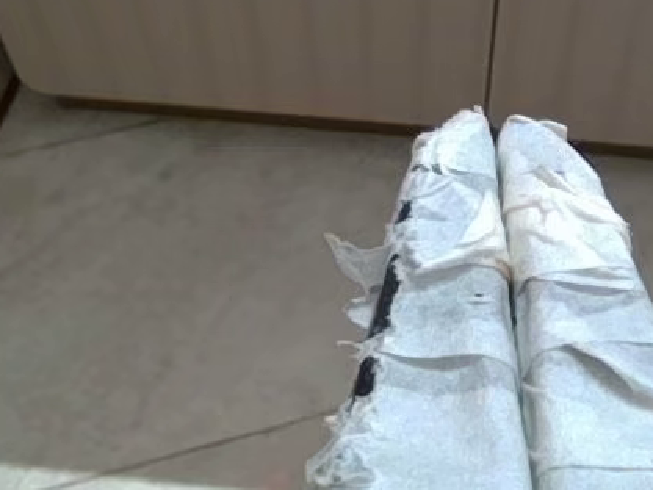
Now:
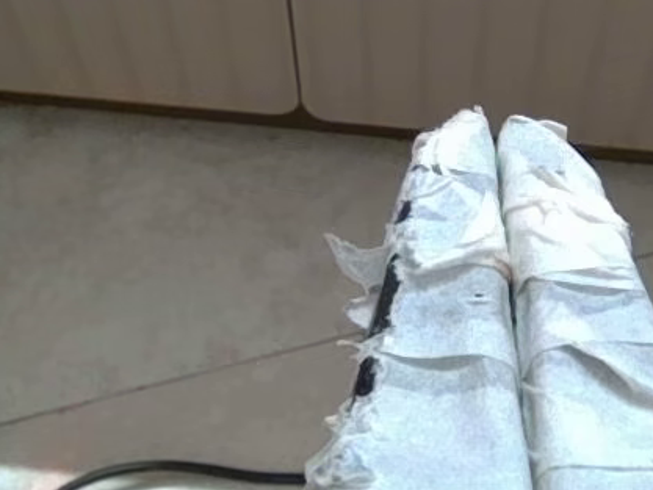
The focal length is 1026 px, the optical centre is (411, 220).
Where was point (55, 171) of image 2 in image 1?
[228, 187]
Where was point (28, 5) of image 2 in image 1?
[221, 20]
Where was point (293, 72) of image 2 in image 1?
[482, 85]
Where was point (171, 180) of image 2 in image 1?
[346, 195]
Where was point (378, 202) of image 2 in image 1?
hidden
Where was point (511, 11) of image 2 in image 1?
out of view
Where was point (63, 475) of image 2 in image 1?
out of view
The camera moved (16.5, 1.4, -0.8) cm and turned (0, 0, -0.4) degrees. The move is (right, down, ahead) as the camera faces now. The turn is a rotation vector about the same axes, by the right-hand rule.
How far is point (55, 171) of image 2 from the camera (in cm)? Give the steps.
Match in image 1: (228, 187)
Lens distortion: small
Corrected for the turn = (228, 187) rotated by (0, 0, 0.4) degrees = (228, 186)
Shift in x = 228 - 55 = 173 px
Pixels from centre = 228 - 411 = -183 px
Depth = (focal length * move right - pixels from centre * move ahead) / shift = (1026 * 16.5 - (-183) * (-0.8)) / 173 = (16929 - 146.4) / 173 = 16782.6 / 173 = 97.0 cm
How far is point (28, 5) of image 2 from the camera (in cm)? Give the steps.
Match in image 1: (221, 20)
Lens distortion: small
Corrected for the turn = (221, 20) rotated by (0, 0, 0.4) degrees = (222, 19)
Shift in x = 222 - 28 = 194 px
Pixels from centre = 222 - 411 = -189 px
Depth = (focal length * move right - pixels from centre * move ahead) / shift = (1026 * 16.5 - (-189) * (-0.8)) / 194 = (16929 - 151.2) / 194 = 16777.8 / 194 = 86.5 cm
